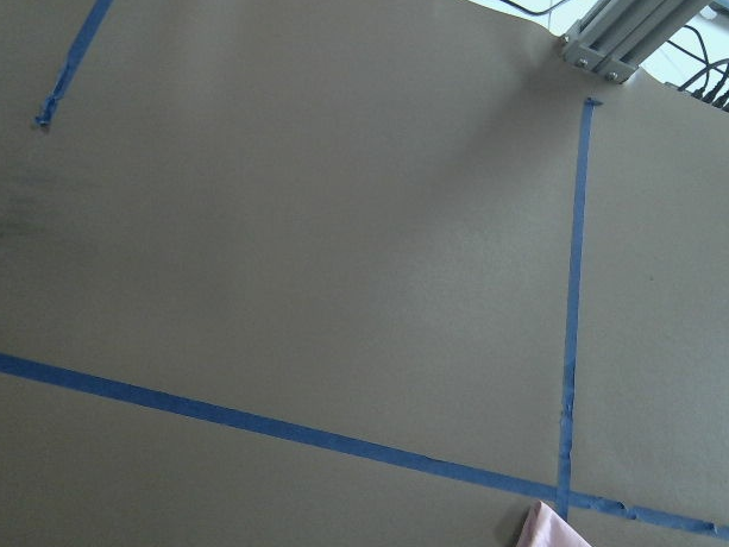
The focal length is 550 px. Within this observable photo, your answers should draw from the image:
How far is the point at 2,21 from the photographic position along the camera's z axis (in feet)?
1.23

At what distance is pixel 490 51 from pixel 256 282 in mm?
300

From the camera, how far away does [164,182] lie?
371mm

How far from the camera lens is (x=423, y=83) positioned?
45.9 cm

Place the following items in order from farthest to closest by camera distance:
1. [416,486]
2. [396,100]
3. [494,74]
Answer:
[494,74]
[396,100]
[416,486]

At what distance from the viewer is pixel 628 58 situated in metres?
0.49

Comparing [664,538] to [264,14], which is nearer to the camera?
[664,538]

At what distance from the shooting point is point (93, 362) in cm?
32.4

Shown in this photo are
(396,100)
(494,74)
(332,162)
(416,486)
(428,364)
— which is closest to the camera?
(416,486)

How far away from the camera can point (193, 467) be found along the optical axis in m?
0.32

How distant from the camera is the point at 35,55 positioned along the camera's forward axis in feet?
1.22

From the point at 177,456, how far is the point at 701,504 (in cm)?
37.3

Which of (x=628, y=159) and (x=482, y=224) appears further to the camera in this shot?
(x=628, y=159)

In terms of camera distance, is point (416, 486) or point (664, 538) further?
point (664, 538)

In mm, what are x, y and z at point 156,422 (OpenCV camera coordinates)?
(-121, 87, 323)

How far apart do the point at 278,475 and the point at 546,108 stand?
14.74 inches

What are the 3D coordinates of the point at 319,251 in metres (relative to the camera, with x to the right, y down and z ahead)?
(-0.031, -0.015, 0.386)

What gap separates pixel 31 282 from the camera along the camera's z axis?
1.078ft

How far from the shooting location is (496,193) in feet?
1.46

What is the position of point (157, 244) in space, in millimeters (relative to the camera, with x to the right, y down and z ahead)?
(-133, -19, 356)

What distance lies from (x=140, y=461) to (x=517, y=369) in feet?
0.84

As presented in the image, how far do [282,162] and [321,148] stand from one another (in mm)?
33

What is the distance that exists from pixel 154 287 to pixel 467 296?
21.6cm
